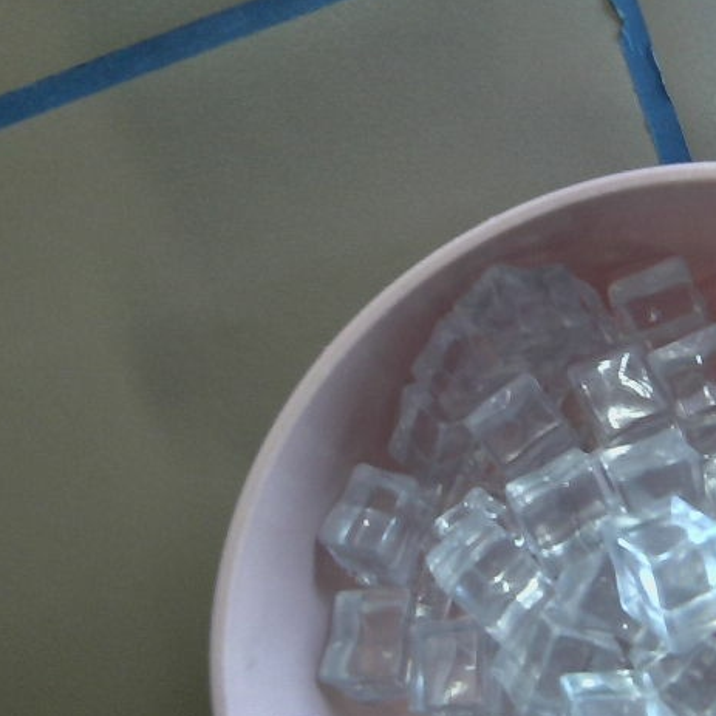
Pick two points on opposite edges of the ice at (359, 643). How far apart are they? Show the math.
Physical size ≈ 2.1 cm
Edge pixels: (328, 642), (405, 645)
Apparent size = √((405 − 328)² + (645 − 642)²) = 77 px
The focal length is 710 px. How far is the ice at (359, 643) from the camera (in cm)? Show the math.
Depth = focal length × physical size ÷ apparent size = 710 × 2.1 ÷ 77 = 19.4 cm
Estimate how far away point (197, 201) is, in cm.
23.6
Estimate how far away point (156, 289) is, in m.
0.237
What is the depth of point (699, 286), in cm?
18.9
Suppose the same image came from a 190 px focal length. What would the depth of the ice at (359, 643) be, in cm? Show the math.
Depth = focal length × physical size ÷ apparent size = 190 × 2.1 ÷ 77 = 5.2 cm
